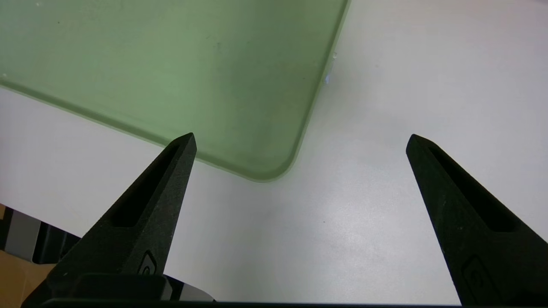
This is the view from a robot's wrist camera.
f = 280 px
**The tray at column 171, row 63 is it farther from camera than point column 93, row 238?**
yes

